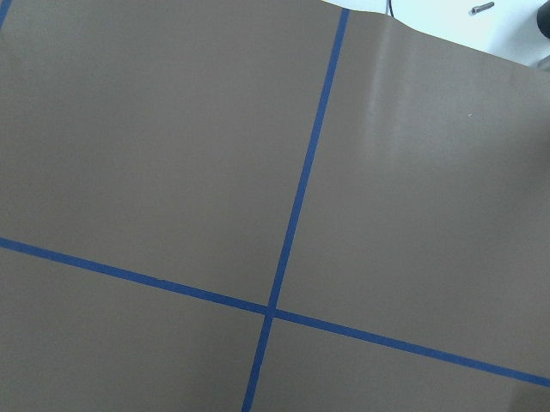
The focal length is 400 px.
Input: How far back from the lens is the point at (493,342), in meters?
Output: I'd say 0.491m.
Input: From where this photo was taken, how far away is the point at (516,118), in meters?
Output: It's roughly 0.530m from the lens.
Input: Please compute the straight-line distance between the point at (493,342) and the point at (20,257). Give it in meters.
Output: About 0.567m, straight-line.
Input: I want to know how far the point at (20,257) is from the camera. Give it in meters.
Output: Depth: 0.445m.
